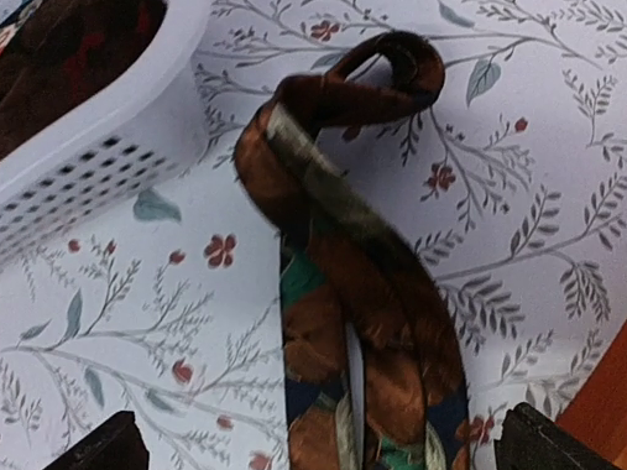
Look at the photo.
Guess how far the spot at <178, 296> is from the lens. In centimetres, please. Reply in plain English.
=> The spot at <178, 296> lies at roughly 19.4 centimetres from the camera.
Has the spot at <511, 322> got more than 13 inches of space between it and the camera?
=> No.
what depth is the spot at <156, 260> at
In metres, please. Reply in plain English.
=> From where the picture was taken, the spot at <156, 260> is about 0.201 metres away.
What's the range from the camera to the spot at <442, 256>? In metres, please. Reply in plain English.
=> Looking through the camera, the spot at <442, 256> is about 0.178 metres away.
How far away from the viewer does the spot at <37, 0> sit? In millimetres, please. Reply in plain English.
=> Along the camera's viewing axis, the spot at <37, 0> is 195 millimetres out.
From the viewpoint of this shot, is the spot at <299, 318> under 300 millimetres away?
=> Yes.
